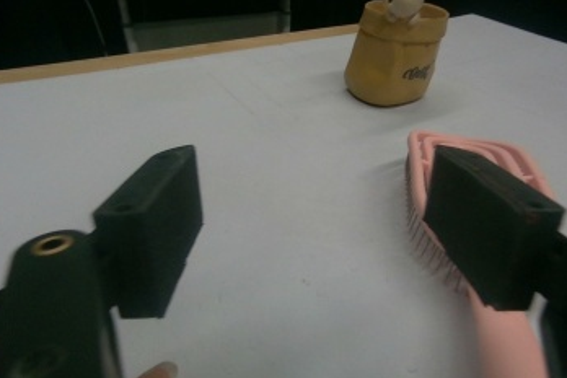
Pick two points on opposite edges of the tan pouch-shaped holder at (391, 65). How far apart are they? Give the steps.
True size ≈ 7.2 cm
Edge pixels: (380, 104), (404, 20)
Size in pixels = √((404 - 380)² + (104 - 20)²) = 87 px
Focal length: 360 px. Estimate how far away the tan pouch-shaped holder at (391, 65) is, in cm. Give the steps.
Depth = focal length × true size / size in pixels = 360 × 7.2 / 87 = 29.8 cm
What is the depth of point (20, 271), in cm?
6.4
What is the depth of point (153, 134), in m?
0.273
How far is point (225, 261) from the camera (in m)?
0.184
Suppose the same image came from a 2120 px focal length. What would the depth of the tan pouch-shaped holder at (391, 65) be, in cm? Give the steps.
Depth = focal length × true size / size in pixels = 2120 × 7.2 / 87 = 175.4 cm
